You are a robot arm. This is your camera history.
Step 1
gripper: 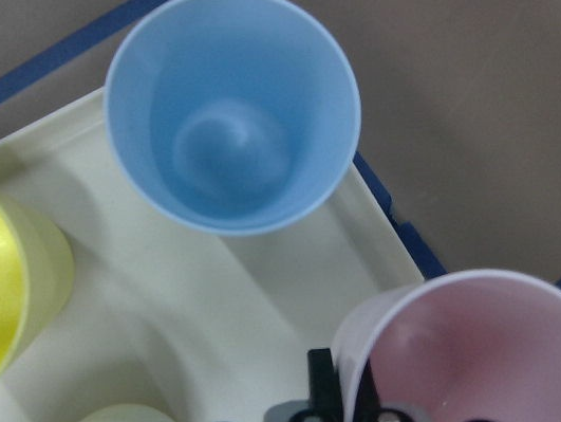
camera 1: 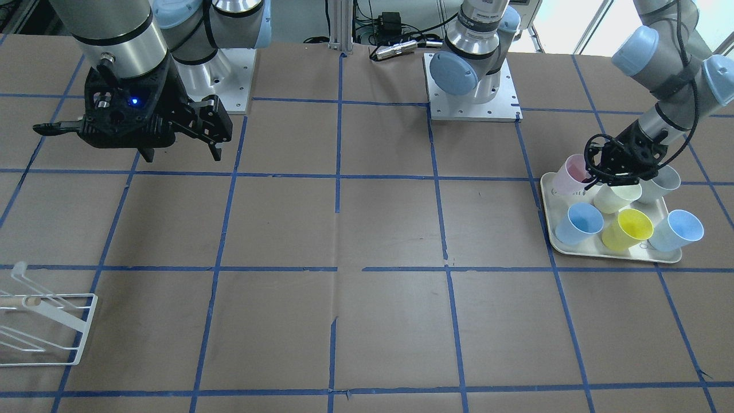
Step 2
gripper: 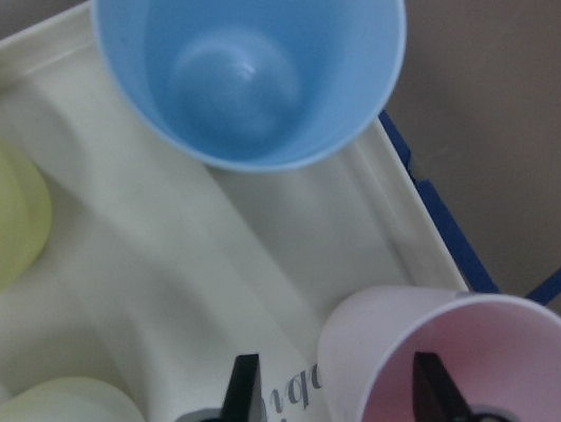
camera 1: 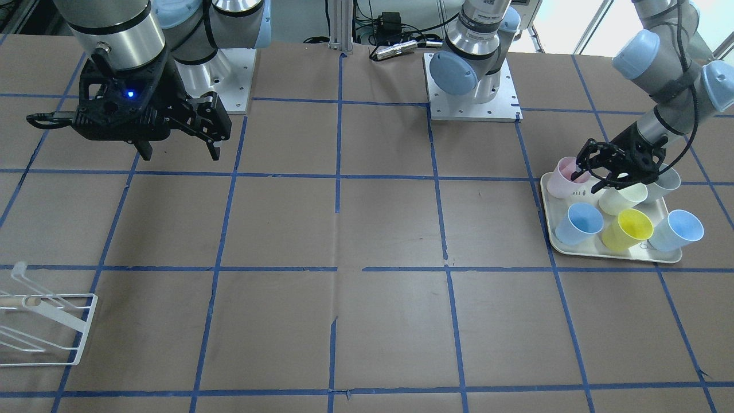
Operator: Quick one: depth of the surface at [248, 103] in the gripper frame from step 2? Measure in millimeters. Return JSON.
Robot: {"value_mm": 200}
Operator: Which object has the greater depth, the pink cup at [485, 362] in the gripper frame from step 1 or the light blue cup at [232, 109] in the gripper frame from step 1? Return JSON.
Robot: {"value": "light blue cup"}
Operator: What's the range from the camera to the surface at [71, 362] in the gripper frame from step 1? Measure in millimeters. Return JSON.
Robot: {"value_mm": 217}
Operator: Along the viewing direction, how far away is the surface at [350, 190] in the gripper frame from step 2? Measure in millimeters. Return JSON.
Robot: {"value_mm": 212}
